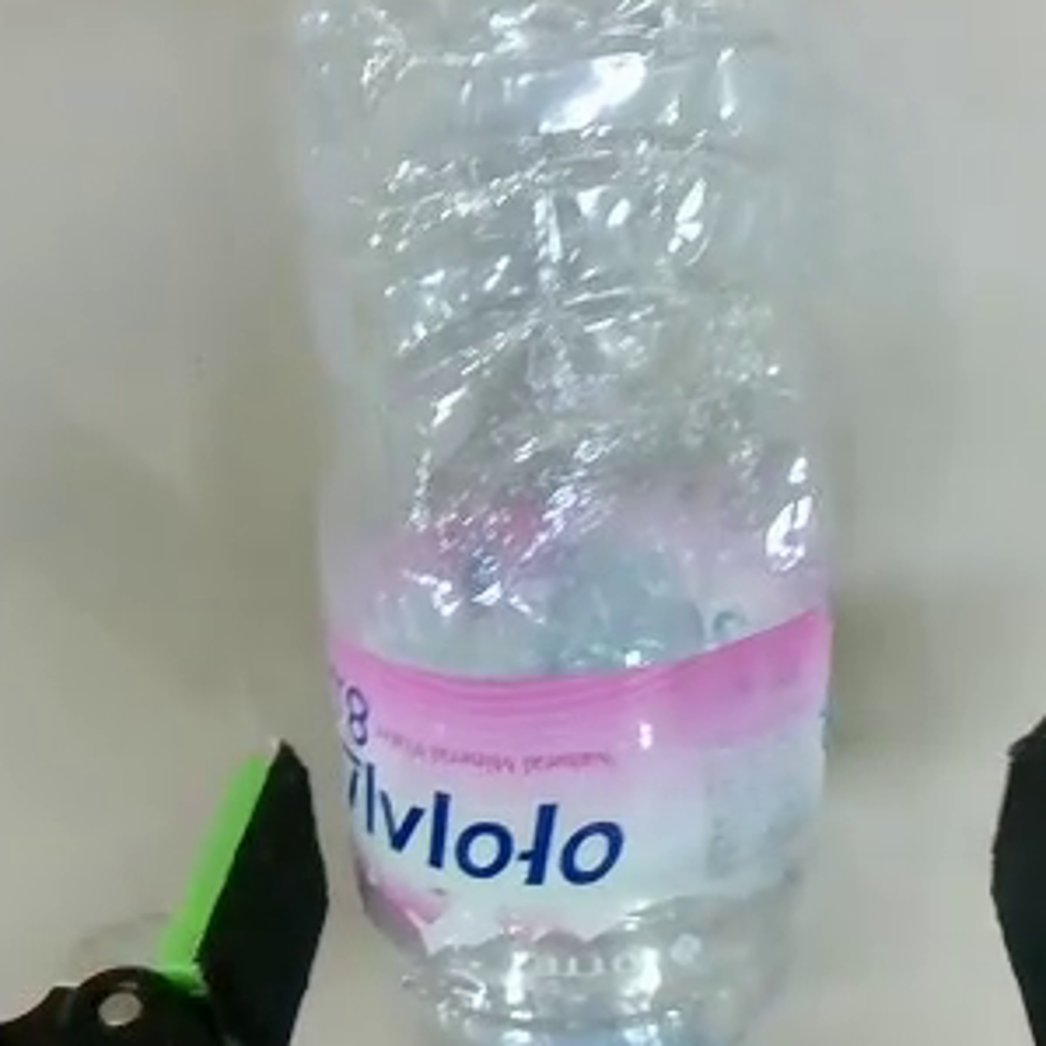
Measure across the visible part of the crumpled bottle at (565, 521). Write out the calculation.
Physical size ≈ 5.0 cm
Edge pixels: (319, 523), (826, 519)
Size in pixels = √((826 - 319)² + (523 - 519)²) = 507 px
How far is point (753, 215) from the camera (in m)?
0.12
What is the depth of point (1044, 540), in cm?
16.9
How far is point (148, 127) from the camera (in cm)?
14.4
